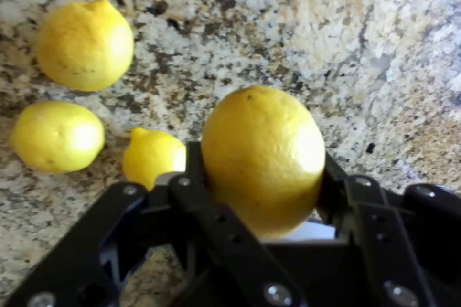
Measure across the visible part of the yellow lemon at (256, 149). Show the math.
Actual size: about 5.5 cm
Opposite edges: (213, 110), (315, 203)
Apparent size = sqrt((315 - 213)^2 + (203 - 110)^2) = 138 px
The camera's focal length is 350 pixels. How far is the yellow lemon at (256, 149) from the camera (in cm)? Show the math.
Distance from the camera = focal length * actual size / apparent size = 350 * 5.5 / 138 = 13.9 cm
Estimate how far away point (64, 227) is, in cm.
35.6
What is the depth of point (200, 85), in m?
0.31
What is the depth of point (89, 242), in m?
0.09
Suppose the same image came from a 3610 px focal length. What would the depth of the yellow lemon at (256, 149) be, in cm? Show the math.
Distance from the camera = focal length * actual size / apparent size = 3610 * 5.5 / 138 = 143.9 cm
